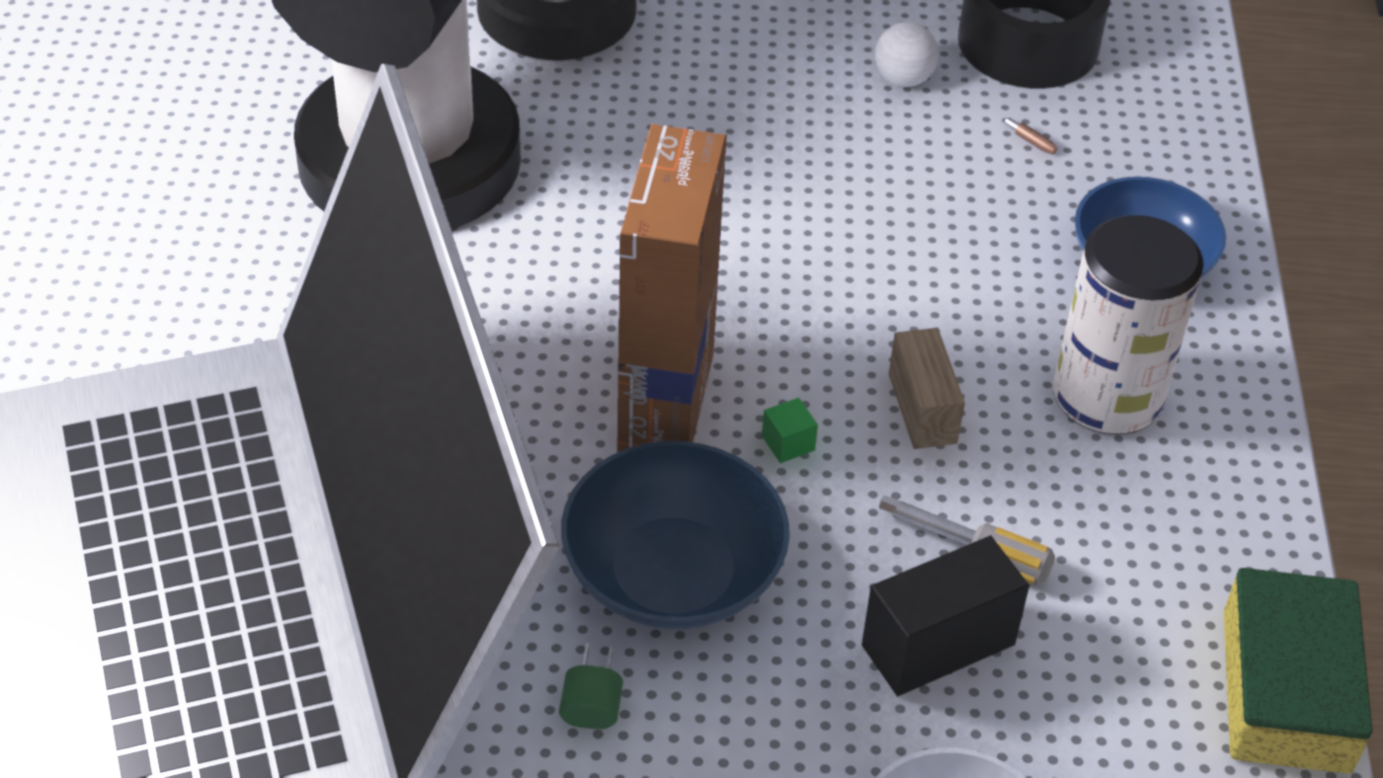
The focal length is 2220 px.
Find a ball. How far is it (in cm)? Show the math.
Position in the image: (907, 54)
Opposite edges: (907, 23), (907, 86)
Size in pixels = 86 − 23 = 63 px
Actual size ≈ 4.2 cm
Distance from the camera = focal length × actual size ÷ size in pixels = 2220 × 4.2 ÷ 63 = 148.0 cm
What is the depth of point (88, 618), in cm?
117.7
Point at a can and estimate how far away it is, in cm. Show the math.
Position in the image: (1126, 323)
Opposite edges: (1100, 431), (1153, 217)
Size in pixels = √((1153 − 1100)² + (431 − 217)²) = 220 px
Actual size ≈ 13.1 cm
Distance from the camera = focal length × actual size ÷ size in pixels = 2220 × 13.1 ÷ 220 = 132.2 cm
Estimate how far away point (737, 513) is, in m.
1.237
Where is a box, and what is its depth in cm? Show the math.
Position in the image: (943, 615)
Opposite edges: (864, 649), (1024, 579)
Size in pixels = √((1024 − 864)² + (649 − 579)²) = 175 px
Actual size ≈ 9.4 cm
Distance from the camera = focal length × actual size ÷ size in pixels = 2220 × 9.4 ÷ 175 = 119.2 cm
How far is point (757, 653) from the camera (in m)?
1.191
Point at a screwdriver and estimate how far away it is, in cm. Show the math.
Position in the image: (1013, 544)
Opposite edges: (880, 501), (1050, 569)
Size in pixels = √((1050 − 880)² + (569 − 501)²) = 183 px
Actual size ≈ 10.2 cm
Distance from the camera = focal length × actual size ÷ size in pixels = 2220 × 10.2 ÷ 183 = 123.7 cm
